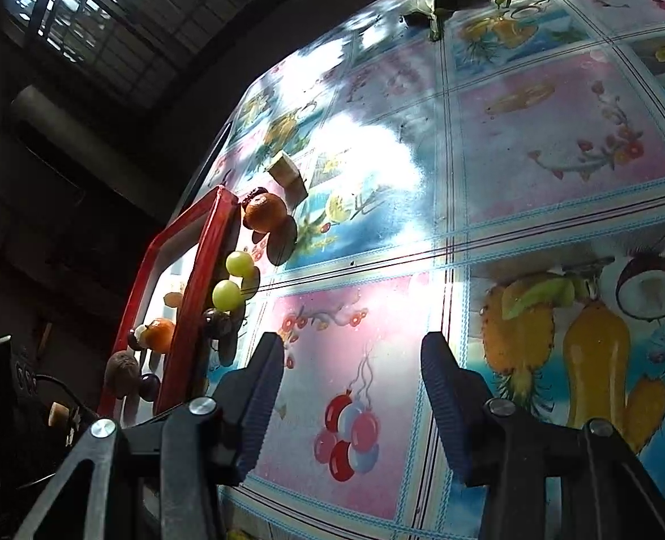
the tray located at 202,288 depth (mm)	304
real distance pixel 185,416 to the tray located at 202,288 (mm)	244
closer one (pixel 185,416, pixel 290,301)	pixel 185,416
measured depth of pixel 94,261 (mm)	1614
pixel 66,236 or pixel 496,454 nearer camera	pixel 496,454
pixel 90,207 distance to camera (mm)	1605
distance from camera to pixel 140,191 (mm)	1817
